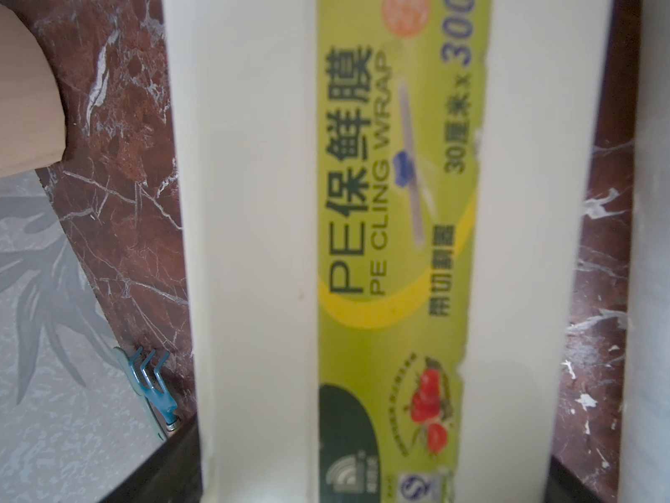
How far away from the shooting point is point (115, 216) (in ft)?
1.161

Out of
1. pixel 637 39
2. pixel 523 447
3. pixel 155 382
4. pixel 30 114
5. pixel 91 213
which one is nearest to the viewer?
pixel 523 447

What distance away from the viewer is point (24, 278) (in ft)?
1.441

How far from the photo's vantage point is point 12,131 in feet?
0.959

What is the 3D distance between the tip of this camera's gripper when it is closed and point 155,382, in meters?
0.438

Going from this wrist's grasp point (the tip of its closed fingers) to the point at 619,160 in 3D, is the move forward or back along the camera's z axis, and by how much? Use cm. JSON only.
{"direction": "forward", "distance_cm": 3.4}

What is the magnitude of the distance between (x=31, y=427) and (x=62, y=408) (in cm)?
3.5

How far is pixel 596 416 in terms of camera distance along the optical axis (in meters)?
0.167

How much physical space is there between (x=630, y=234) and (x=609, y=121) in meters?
0.053

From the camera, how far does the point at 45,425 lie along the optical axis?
0.444 m

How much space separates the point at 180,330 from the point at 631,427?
1.398ft

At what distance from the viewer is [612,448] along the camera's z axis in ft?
0.552

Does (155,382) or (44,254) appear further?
(44,254)

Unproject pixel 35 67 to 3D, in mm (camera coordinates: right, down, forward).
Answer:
(-301, -173, 299)

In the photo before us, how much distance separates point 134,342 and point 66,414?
163mm

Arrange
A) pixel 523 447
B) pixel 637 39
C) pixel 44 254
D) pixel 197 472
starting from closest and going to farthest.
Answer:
pixel 523 447
pixel 197 472
pixel 637 39
pixel 44 254

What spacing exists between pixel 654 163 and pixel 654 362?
100 mm

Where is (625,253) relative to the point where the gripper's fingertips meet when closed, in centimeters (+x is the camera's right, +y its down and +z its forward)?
(13.9, -5.1, 4.3)

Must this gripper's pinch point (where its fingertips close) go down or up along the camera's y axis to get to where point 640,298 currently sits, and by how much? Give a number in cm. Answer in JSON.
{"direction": "up", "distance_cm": 2.9}

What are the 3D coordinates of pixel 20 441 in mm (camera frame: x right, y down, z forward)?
(-448, 253, 422)

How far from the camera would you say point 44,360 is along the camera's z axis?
44.9cm

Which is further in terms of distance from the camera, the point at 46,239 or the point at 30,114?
the point at 46,239

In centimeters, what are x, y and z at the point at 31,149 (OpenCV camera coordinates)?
(-32.3, -10.1, 31.6)

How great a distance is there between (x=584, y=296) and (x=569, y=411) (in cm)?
7.7

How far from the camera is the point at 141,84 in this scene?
262mm

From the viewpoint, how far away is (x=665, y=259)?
5.15 inches

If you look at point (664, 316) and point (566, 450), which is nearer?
point (664, 316)
